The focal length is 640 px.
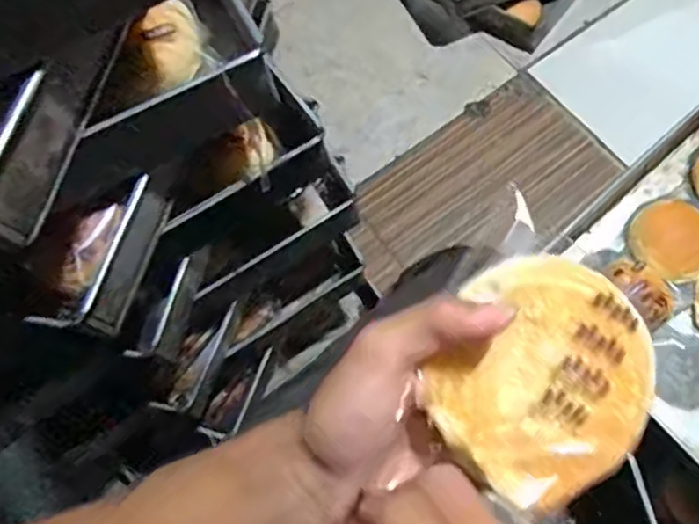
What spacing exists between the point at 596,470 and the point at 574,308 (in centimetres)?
7.1

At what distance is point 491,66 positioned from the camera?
3.674 ft

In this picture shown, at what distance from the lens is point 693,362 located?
2.297 feet

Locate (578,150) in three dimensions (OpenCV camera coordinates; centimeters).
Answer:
(39.7, -19.3, 104.5)

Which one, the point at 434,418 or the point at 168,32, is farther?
the point at 168,32

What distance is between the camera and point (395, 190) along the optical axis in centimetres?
108.5

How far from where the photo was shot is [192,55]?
52.6 centimetres

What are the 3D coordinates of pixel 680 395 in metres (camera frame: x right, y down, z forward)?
(0.383, 0.155, 0.697)

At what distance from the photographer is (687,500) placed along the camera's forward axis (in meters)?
0.703

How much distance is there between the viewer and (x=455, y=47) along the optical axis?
45.19 inches

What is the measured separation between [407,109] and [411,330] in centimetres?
91.8

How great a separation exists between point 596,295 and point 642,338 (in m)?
0.029

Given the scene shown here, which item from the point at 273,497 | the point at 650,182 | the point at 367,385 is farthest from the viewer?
the point at 650,182

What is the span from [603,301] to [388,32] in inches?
40.35

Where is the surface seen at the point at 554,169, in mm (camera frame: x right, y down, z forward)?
(354, -160, 1047)

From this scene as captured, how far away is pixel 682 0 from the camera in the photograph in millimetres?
1145

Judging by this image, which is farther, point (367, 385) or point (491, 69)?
point (491, 69)

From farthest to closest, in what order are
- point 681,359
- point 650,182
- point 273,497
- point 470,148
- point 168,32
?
point 470,148 > point 650,182 > point 681,359 > point 168,32 > point 273,497

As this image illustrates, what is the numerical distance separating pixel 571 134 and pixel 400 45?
367 millimetres

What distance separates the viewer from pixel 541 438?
0.278 m

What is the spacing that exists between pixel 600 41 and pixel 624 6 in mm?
106

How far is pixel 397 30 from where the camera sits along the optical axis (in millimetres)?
1190

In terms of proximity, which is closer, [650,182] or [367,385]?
[367,385]
